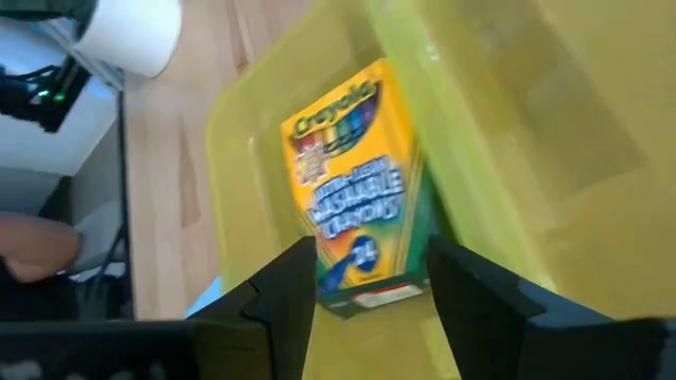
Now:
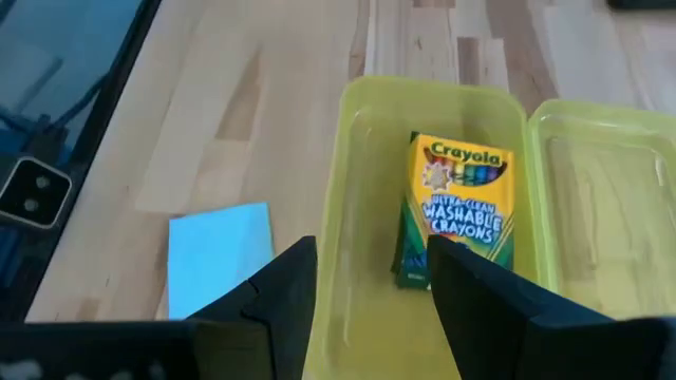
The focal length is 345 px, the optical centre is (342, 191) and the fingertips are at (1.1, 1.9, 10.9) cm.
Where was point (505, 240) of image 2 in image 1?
[416, 197]
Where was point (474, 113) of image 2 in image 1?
[361, 22]
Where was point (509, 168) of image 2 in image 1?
[386, 85]
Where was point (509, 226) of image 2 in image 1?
[416, 171]
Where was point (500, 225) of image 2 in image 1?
[401, 180]
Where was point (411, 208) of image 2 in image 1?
[301, 221]
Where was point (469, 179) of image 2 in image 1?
[346, 141]
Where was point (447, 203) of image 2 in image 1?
[332, 190]
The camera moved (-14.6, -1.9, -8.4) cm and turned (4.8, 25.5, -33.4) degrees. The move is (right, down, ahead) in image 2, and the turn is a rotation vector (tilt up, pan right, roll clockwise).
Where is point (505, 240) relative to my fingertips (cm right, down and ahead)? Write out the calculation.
In image 1: (416, 197)
Lens distortion: small
Corrected for the turn = (416, 197) rotated by (-4.8, -25.5, 33.4) degrees = (244, 221)
Disparity in x = 244 - 505 = -261 px
Pixels from centre = 244 - 342 = -98 px
Depth = (focal length · move right - pixels from centre · move ahead) / disparity = (345 · (-14.6) - (-98) · (-8.4)) / (-261) = (-5037 - 823.2) / (-261) = -5860.2 / (-261) = 22.5 cm
Right of the camera = (x - centre x) · depth / focal length = (505 - 342) · 22.5 / 345 = 10.6 cm
Down from the camera = (y - centre y) · depth / focal length = (240 - 191) · 22.5 / 345 = 3.2 cm
Offset = (right, down, depth) - fingertips = (10.6, 3.2, 22.5) - (1.1, 1.9, 10.9) = (9.5, 1.3, 11.6) cm
Would closing now pinch that exact spot? no
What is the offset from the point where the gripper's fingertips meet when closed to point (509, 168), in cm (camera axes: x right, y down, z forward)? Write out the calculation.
In image 1: (386, 85)
Lens distortion: small
Corrected for the turn = (386, 85) rotated by (-4.8, -25.5, 33.4) degrees = (282, 111)
Disparity in x = 282 - 509 = -227 px
Pixels from centre = 282 - 342 = -60 px
Depth = (focal length · move right - pixels from centre · move ahead) / disparity = (345 · (-14.6) - (-60) · (-8.4)) / (-227) = (-5037 - 504) / (-227) = -5541 / (-227) = 24.4 cm
Right of the camera = (x - centre x) · depth / focal length = (509 - 342) · 24.4 / 345 = 11.8 cm
Down from the camera = (y - centre y) · depth / focal length = (168 - 191) · 24.4 / 345 = -1.6 cm
Offset = (right, down, depth) - fingertips = (11.8, -1.6, 24.4) - (1.1, 1.9, 10.9) = (10.7, -3.5, 13.5) cm
Would closing now pinch that exact spot? no
